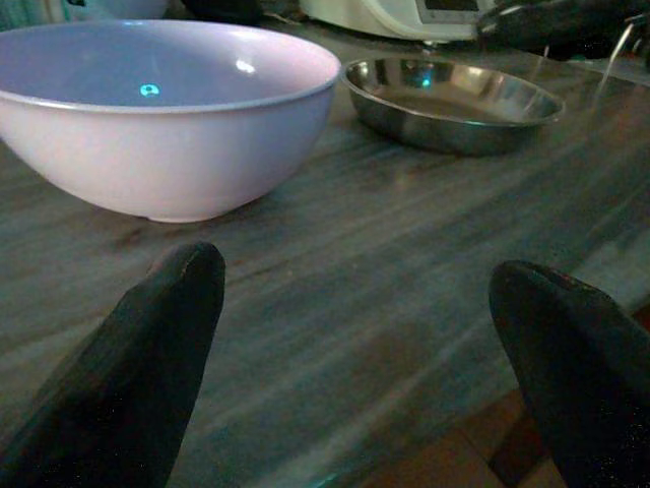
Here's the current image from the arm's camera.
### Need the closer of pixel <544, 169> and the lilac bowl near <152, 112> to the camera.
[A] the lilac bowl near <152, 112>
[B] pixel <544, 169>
A

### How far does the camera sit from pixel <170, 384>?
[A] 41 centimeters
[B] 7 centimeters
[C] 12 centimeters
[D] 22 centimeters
B

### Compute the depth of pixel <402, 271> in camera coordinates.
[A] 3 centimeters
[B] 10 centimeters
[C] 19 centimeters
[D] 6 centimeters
C

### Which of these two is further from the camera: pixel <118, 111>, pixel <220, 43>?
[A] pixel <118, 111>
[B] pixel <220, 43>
B

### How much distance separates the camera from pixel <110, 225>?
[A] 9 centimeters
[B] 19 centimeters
B

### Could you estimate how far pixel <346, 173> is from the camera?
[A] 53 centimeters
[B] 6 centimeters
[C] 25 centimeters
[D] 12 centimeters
C

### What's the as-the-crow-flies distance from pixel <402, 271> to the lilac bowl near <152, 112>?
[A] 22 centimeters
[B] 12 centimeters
B

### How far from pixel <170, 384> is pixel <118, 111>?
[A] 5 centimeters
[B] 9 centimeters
B

